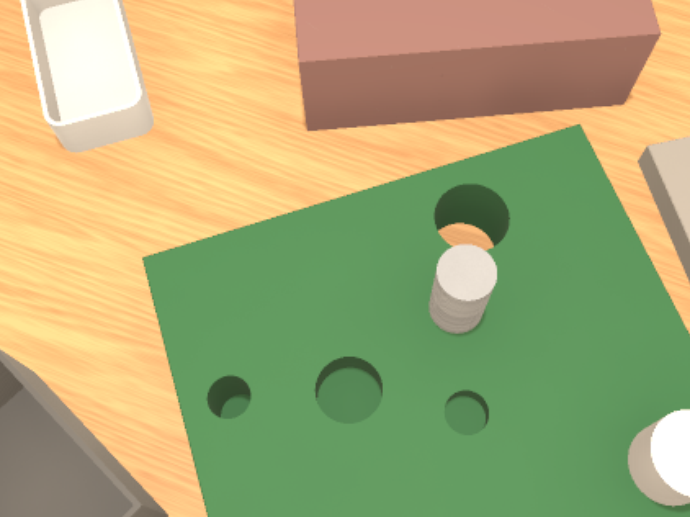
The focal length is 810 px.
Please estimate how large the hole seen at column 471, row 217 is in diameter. approx. 3.2 centimetres
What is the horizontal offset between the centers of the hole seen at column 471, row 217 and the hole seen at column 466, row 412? approx. 8.2 centimetres
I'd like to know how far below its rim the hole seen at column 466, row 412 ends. approx. 1.0 centimetres
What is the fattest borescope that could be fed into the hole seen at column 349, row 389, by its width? approx. 2.6 centimetres
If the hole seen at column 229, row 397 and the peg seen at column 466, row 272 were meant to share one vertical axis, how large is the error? approx. 9.4 centimetres
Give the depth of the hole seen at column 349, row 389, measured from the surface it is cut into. approx. 1.6 centimetres
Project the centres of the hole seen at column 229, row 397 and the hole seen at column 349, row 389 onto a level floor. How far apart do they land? approx. 4.5 centimetres
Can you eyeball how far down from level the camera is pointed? approx. 68 degrees
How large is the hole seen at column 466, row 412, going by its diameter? approx. 1.7 centimetres
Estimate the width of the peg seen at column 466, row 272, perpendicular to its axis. approx. 2.1 centimetres
